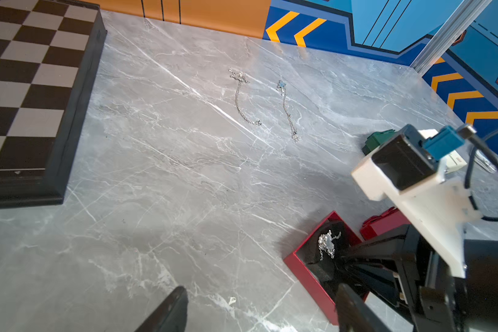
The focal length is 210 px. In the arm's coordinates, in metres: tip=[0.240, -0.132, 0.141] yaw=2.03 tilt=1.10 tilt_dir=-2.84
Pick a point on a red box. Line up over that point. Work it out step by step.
Red box: pixel (299, 269)
Where the gripper would land: (224, 315)
Gap right in the image ≈ 0.074 m
Gap up in the image ≈ 0.039 m
Image right, in the arm's axes = (cos(yaw), sin(yaw)) = (cos(2.03), sin(2.03)) = (-0.443, 0.896)
Image up, in the arm's axes = (-sin(yaw), cos(yaw)) = (-0.896, -0.443)
Move = gap right × image right + gap up × image up = 0.074 × (-0.443, 0.896) + 0.039 × (-0.896, -0.443) = (-0.068, 0.049) m
Target = tip + move = (0.240, -0.132) + (-0.068, 0.049) = (0.172, -0.083) m
Length of the move = √((-0.068)² + 0.049²) = 0.084 m
Lined up to begin with (within 0.02 m)? 0.084 ≥ 0.02, so no
